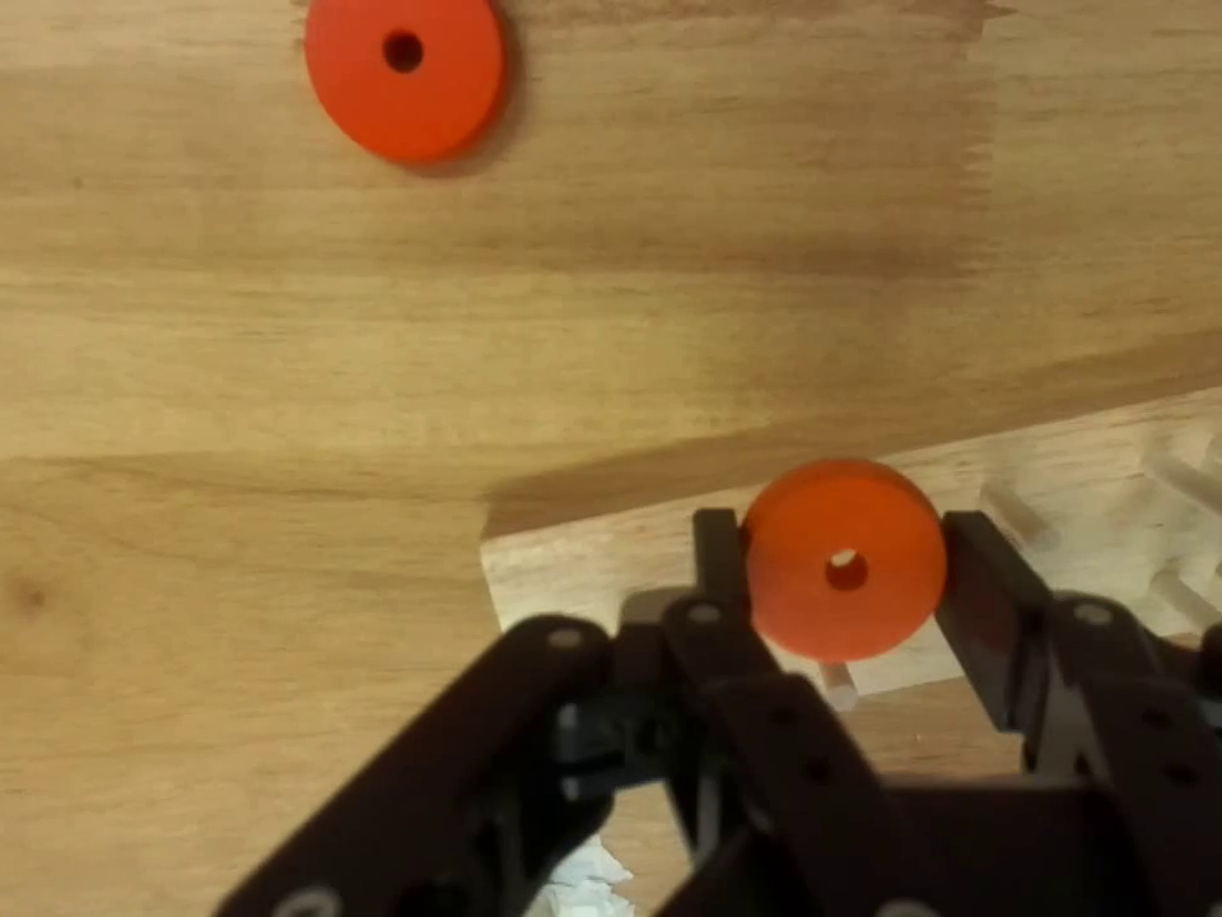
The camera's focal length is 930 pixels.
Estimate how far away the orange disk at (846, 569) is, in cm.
16.0
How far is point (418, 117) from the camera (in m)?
0.170
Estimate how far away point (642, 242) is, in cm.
18.7
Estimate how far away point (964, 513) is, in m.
0.162
